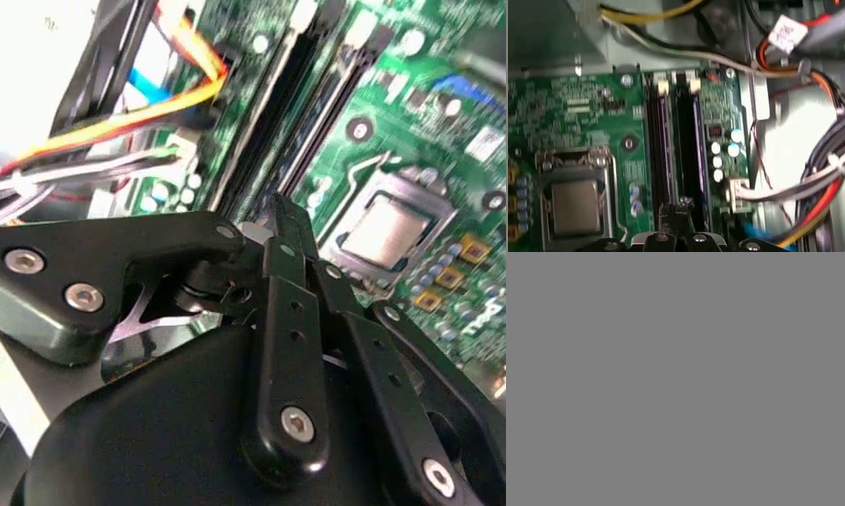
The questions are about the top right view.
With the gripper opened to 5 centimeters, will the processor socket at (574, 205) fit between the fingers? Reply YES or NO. YES
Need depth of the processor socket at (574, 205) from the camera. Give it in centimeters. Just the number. 20.0
